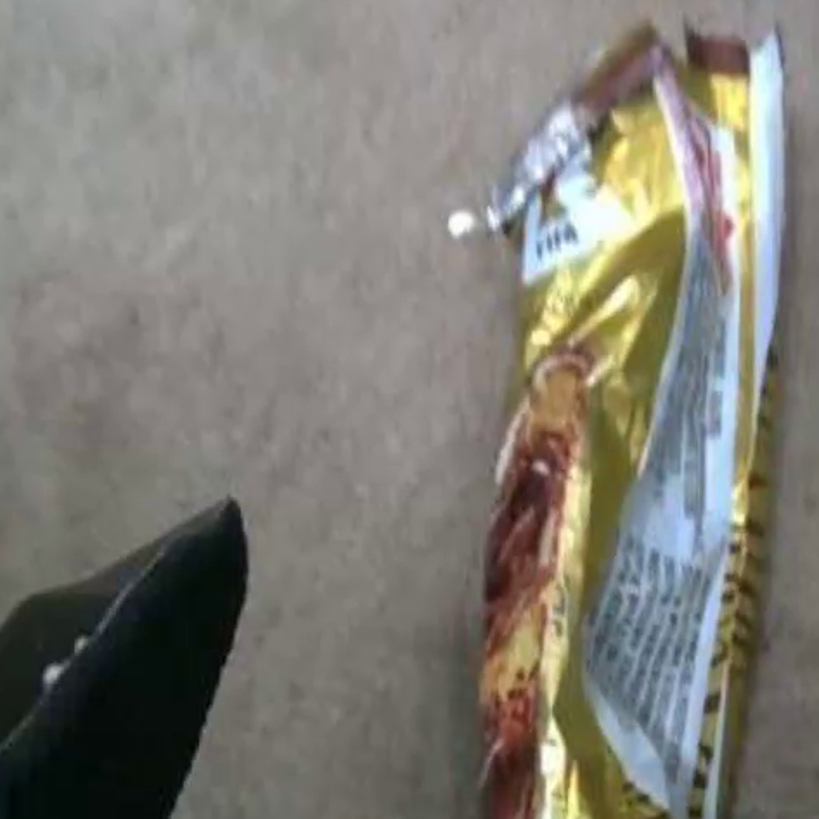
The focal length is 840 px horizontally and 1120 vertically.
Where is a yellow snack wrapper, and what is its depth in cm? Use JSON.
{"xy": [608, 594], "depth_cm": 13.8}
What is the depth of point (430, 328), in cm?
18.8
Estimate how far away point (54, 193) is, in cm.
20.9
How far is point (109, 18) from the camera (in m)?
0.227
